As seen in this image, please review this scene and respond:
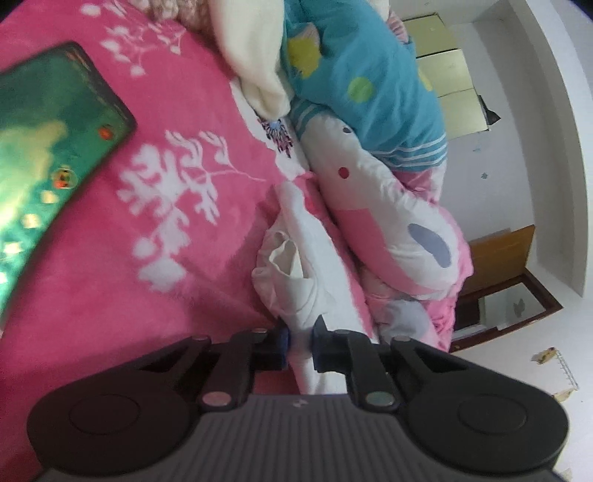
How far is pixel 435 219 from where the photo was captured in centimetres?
55.5

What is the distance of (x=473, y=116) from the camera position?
1754 millimetres

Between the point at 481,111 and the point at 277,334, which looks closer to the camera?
the point at 277,334

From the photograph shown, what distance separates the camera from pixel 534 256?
7.809 ft

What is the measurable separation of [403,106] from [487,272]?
284.3 centimetres

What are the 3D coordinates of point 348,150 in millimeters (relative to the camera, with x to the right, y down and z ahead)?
(90, -186, 467)

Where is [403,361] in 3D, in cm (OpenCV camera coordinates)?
(3.4, 3.5, 8.0)

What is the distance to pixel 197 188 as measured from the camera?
18.0 centimetres

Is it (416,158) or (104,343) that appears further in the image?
(416,158)

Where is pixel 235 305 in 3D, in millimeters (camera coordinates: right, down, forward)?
(-40, 32, 170)

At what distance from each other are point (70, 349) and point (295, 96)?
1.785ft

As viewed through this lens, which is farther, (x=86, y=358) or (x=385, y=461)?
(x=86, y=358)

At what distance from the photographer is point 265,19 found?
28.3cm

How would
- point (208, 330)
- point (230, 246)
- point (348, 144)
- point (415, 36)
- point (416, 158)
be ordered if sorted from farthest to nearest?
point (415, 36), point (416, 158), point (348, 144), point (230, 246), point (208, 330)

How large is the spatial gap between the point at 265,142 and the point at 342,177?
17.7cm

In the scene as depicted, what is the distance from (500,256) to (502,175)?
0.85 m

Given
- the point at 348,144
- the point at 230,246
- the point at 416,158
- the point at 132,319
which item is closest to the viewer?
the point at 132,319

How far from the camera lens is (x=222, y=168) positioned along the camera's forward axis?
8.80 inches

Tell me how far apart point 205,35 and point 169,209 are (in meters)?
0.27

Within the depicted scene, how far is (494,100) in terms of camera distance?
188.6 centimetres

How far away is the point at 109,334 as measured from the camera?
3.55 inches

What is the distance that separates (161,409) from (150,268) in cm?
8.2

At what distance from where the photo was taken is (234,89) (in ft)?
1.01
